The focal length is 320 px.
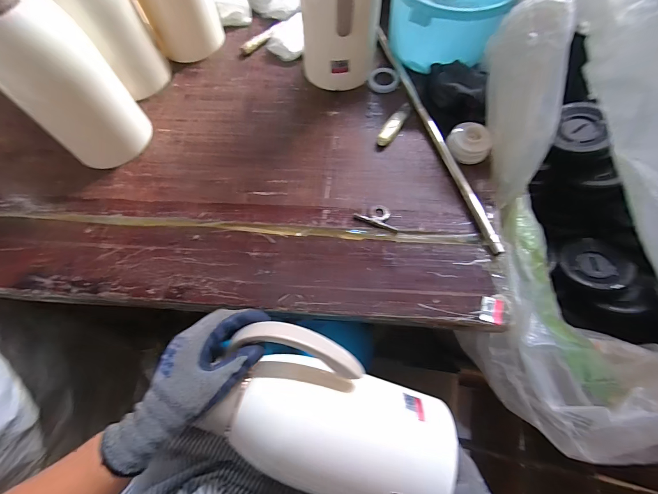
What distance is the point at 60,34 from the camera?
1.396 ft

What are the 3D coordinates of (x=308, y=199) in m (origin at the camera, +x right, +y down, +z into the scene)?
(-0.033, -0.077, 0.517)

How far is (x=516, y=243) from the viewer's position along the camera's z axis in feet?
1.665

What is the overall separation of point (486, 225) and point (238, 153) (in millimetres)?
422

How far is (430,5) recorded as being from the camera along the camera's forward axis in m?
0.518

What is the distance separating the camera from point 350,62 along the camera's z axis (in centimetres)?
56.2

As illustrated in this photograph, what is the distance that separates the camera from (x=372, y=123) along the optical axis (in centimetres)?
57.5

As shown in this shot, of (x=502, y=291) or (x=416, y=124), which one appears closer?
(x=502, y=291)

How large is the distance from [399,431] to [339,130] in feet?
1.535

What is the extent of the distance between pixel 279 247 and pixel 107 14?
0.444 metres

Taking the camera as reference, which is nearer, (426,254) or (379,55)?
(426,254)

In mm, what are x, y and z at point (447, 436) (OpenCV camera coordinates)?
(125, 200, 339)

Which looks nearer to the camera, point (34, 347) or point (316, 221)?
point (316, 221)

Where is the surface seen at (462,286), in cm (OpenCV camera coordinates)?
(19.1, 5.7, 46.1)

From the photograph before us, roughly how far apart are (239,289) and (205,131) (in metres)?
0.307

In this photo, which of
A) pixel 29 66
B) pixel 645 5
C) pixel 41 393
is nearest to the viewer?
pixel 29 66

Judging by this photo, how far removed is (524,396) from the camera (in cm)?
45.2

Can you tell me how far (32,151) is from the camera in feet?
1.763

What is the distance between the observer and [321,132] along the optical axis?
568 mm

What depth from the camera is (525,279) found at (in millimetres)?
471

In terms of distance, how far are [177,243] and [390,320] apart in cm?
33.9

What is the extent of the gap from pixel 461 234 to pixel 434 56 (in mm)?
333

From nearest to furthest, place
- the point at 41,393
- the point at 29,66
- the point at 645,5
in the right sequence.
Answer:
1. the point at 29,66
2. the point at 645,5
3. the point at 41,393
